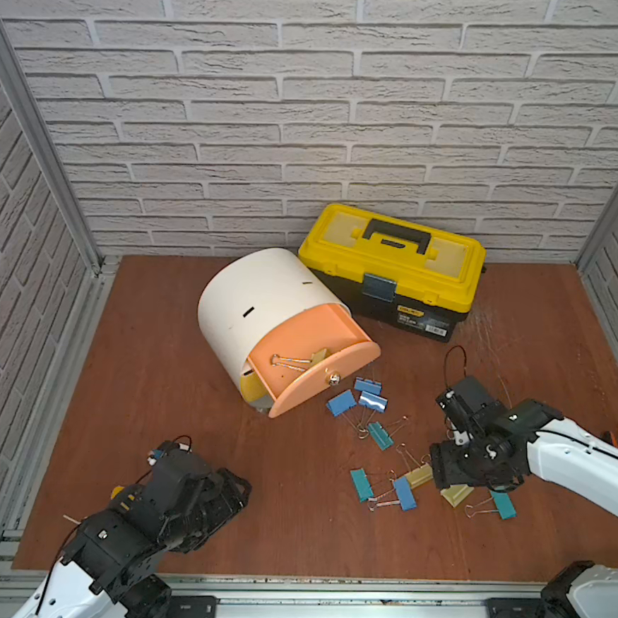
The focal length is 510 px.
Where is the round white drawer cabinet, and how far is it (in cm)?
(251, 291), 89.6 cm
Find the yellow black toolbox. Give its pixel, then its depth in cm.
(422, 282), 97.8 cm
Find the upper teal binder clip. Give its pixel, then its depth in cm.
(380, 434), 94.0 cm
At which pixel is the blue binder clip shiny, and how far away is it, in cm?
(375, 402), 97.9 cm
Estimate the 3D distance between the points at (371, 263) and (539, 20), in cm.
49.5
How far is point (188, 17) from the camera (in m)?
0.845
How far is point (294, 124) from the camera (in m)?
1.003
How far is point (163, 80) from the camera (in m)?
0.930
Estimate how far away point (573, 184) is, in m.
1.110
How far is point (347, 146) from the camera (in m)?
1.036
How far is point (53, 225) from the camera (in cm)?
108.6
